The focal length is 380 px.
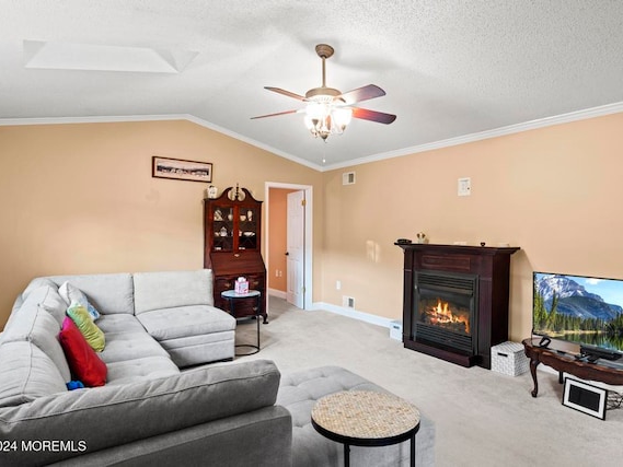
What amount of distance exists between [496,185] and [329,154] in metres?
2.64

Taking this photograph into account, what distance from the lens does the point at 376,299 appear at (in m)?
5.64

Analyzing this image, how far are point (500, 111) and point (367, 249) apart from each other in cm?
280

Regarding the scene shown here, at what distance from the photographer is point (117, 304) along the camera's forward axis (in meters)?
4.23

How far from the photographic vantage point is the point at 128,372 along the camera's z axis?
2.63m

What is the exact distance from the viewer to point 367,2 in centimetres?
231

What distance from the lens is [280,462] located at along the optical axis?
144 centimetres

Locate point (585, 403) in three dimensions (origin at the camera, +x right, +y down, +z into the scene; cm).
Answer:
(209, 130, 283)

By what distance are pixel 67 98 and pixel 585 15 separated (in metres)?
4.37

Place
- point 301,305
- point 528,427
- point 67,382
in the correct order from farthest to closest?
point 301,305
point 528,427
point 67,382

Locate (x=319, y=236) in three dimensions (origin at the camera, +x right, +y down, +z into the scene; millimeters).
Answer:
(140, 57, 6624)

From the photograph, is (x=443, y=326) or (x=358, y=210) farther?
(x=358, y=210)

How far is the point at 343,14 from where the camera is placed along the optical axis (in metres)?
2.47

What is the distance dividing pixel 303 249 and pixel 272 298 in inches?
59.3

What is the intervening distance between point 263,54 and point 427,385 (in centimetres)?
323

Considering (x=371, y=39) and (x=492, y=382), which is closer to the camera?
(x=371, y=39)

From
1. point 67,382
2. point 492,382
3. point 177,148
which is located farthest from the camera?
point 177,148

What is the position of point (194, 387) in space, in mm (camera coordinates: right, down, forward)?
(-417, 551, 1373)

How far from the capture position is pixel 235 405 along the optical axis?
1.42m

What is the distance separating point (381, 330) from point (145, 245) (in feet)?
11.1

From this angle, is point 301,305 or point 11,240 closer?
point 11,240

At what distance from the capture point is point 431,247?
4.31 meters

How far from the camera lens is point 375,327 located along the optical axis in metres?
5.40
